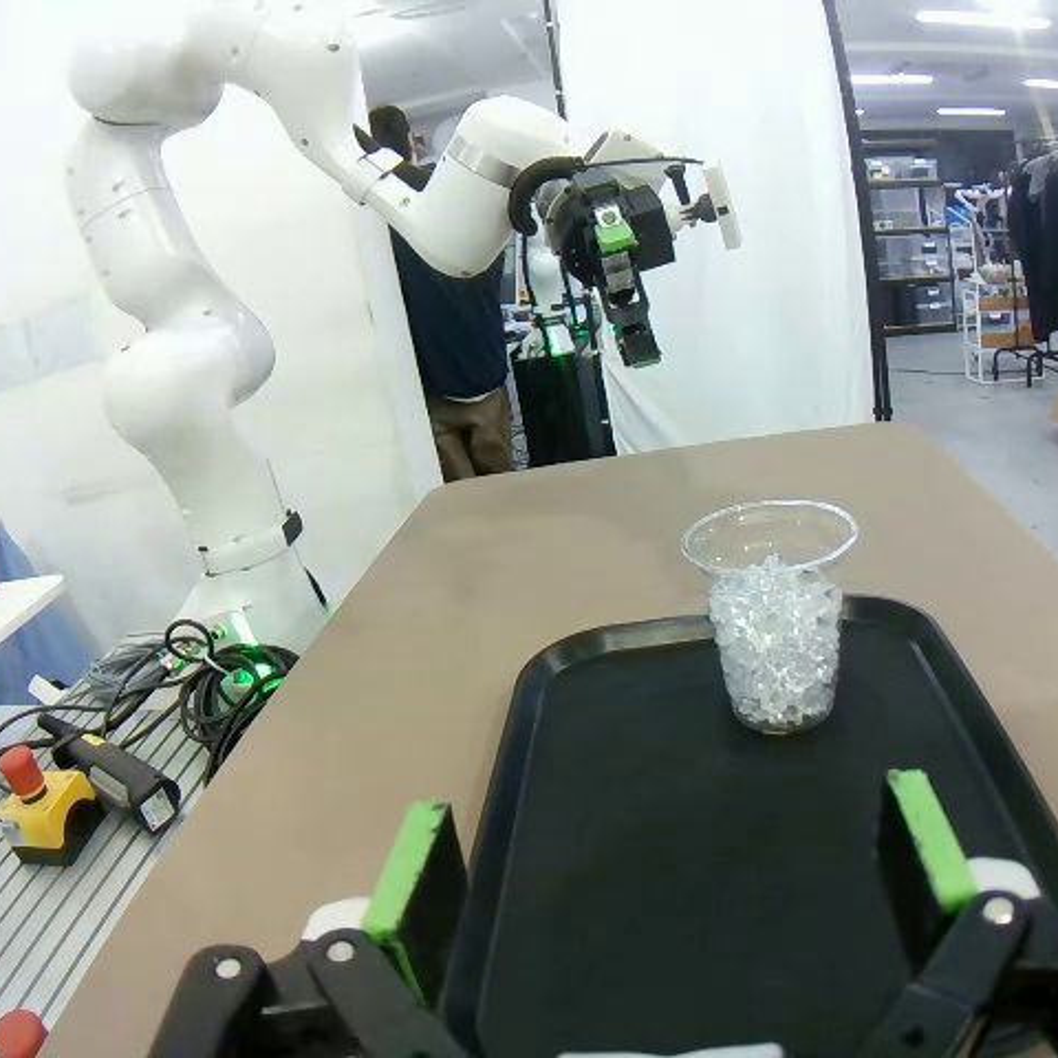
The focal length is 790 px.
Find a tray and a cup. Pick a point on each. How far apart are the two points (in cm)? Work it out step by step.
Tray: at (677, 893), depth ≈ 32.8 cm
Cup: at (785, 600), depth ≈ 37.9 cm
Difference across the image ≈ 13.9 cm
Depth difference = 37.9 − 32.8 = 5.1 cm
Distance = √(difference across the image² + depth difference²) = √(13.9² + 5.1²) = 14.8 cm
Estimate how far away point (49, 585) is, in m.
0.963
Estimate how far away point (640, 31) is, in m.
2.116
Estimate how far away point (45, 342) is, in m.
1.790
